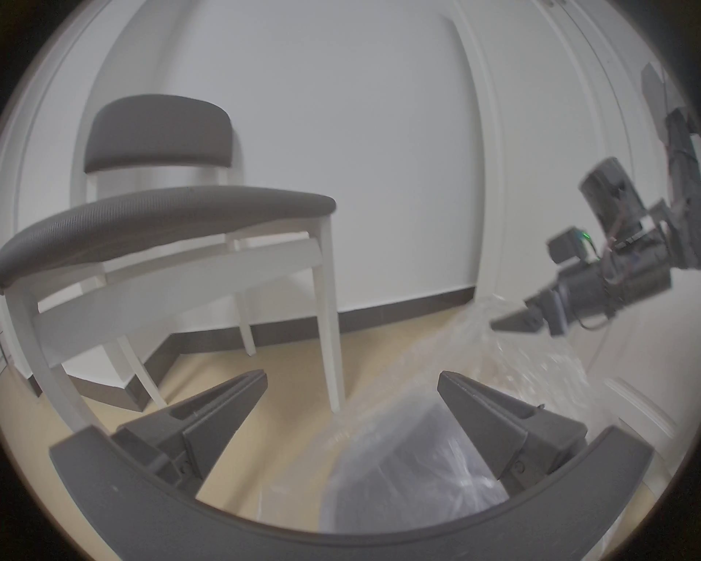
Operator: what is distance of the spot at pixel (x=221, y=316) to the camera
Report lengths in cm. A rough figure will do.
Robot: 55 centimeters
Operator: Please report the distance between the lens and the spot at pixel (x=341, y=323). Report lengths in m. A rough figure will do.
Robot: 0.68 meters
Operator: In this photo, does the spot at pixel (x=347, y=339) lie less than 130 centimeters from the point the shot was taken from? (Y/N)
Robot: Y
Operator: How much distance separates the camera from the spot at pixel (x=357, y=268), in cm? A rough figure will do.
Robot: 64 centimeters
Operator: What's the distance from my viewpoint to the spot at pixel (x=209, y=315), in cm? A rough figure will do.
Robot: 54 centimeters
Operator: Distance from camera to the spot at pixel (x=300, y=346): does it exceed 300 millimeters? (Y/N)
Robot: Y
